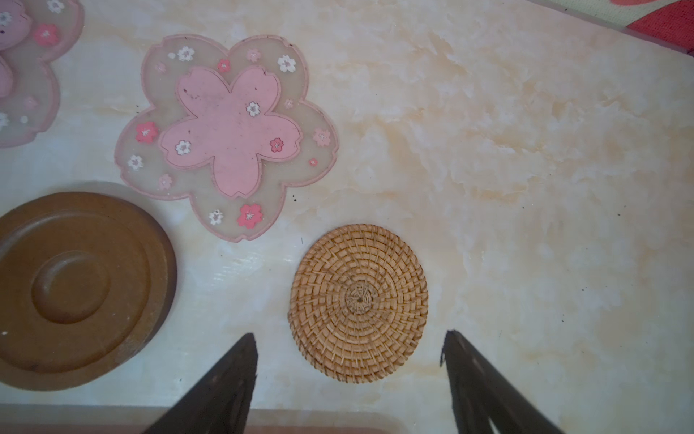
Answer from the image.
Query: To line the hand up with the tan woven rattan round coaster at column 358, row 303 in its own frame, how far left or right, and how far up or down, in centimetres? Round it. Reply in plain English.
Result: It's 1cm to the right and 6cm down in the gripper's frame.
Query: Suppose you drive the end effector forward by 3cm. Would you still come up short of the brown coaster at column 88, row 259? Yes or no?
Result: yes
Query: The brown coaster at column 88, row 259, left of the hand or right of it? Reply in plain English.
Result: Left, as far as I can tell.
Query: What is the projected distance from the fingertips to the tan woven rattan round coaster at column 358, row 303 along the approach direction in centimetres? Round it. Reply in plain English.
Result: Still 7cm.
